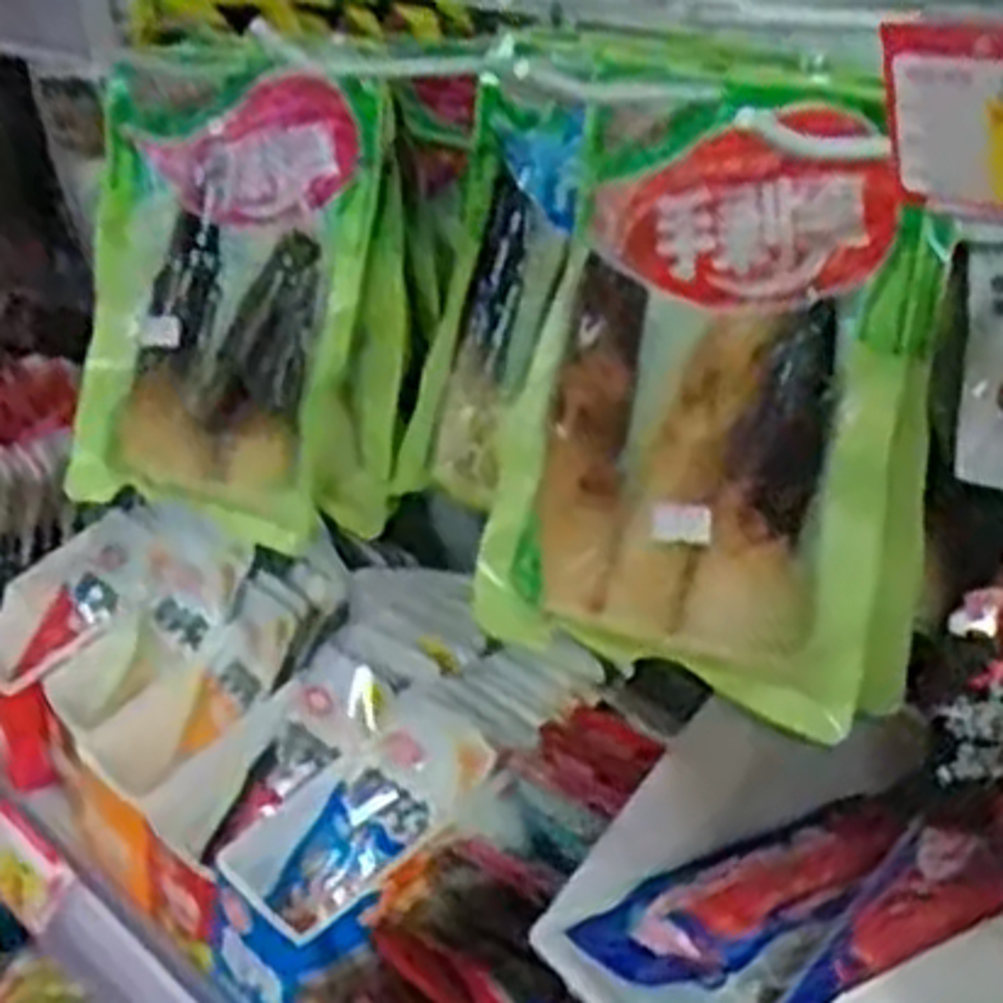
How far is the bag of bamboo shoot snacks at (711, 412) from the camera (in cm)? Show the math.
Edge pixels: (796, 84), (796, 735)
True size ≈ 21.9 cm
Apparent size = 735 − 84 = 651 px
Focal length ≈ 1600 px
Depth = focal length × true size ÷ apparent size = 1600 × 21.9 ÷ 651 = 53.8 cm
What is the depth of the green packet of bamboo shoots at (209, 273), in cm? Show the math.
Edge pixels: (296, 68), (233, 532)
True size ≈ 20.7 cm
Apparent size = √((296 − 233)² + (532 − 68)²) = 468 px
Depth = focal length × true size ÷ apparent size = 1600 × 20.7 ÷ 468 = 70.8 cm
